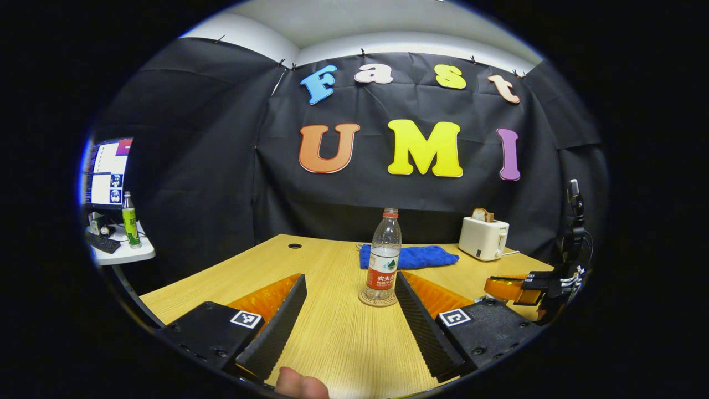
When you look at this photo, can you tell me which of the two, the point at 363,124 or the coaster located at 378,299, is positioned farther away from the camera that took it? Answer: point at 363,124
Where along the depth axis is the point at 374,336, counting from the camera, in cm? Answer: 20.1
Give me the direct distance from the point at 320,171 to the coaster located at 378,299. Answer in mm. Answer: 662
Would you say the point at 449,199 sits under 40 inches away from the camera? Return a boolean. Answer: true
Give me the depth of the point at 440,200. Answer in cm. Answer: 71.1
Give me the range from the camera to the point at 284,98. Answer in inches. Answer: 33.1
